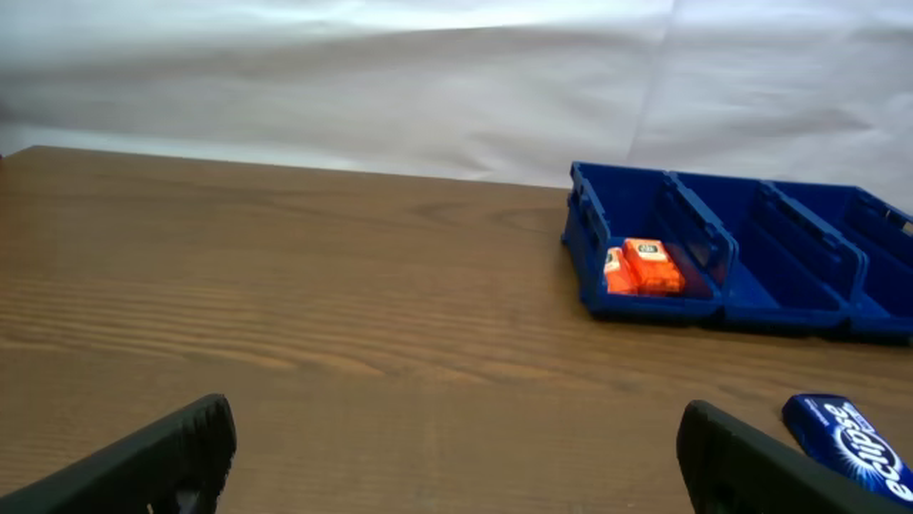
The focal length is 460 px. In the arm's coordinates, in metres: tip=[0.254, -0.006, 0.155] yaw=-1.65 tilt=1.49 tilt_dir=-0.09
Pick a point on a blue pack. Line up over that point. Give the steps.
Blue pack: at (835, 434)
Where the gripper would land: below the image
Offset right in the image ≈ 0.237 m
Offset up in the image ≈ 0.131 m
Image right, in the arm's axes = (cos(yaw), sin(yaw)) = (cos(-1.65), sin(-1.65)) = (-0.079, -0.997)
Image up, in the arm's axes = (-sin(yaw), cos(yaw)) = (0.997, -0.079)
Move = offset right × image right + offset up × image up = 0.237 × (-0.079, -0.997) + 0.131 × (0.997, -0.079) = (0.112, -0.247) m
Target = tip + move = (0.254, -0.006) + (0.112, -0.247) = (0.366, -0.253) m
Distance to move = √(0.112² + (-0.247)²) = 0.271 m
Lined up before the move (within 0.02 m)? 0.271 ≥ 0.02, so no
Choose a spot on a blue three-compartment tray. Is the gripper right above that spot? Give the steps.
Blue three-compartment tray: at (791, 250)
Where the gripper would land: below the image
Offset right in the image ≈ 0.304 m
Offset up in the image ≈ 0.315 m
Image right, in the arm's axes = (cos(yaw), sin(yaw)) = (cos(-1.65), sin(-1.65)) = (-0.079, -0.997)
Image up, in the arm's axes = (-sin(yaw), cos(yaw)) = (0.997, -0.079)
Move = offset right × image right + offset up × image up = 0.304 × (-0.079, -0.997) + 0.315 × (0.997, -0.079) = (0.290, -0.328) m
Target = tip + move = (0.254, -0.006) + (0.290, -0.328) = (0.544, -0.334) m
Distance to move = √(0.290² + (-0.328)²) = 0.438 m
Lined up (within 0.02 m)? 0.438 ≥ 0.02, so no
